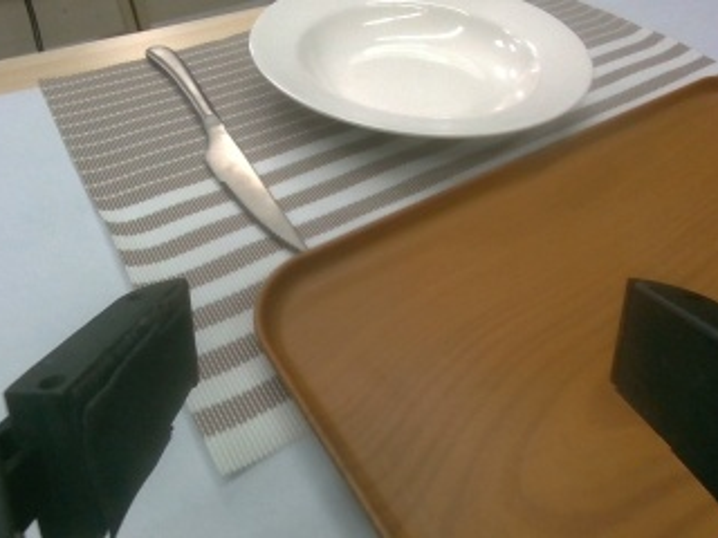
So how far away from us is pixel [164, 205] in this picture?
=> 24.5 cm
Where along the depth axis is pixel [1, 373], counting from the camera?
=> 18.0 cm
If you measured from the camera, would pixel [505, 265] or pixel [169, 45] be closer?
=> pixel [505, 265]
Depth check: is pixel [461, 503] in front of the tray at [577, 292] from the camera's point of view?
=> yes
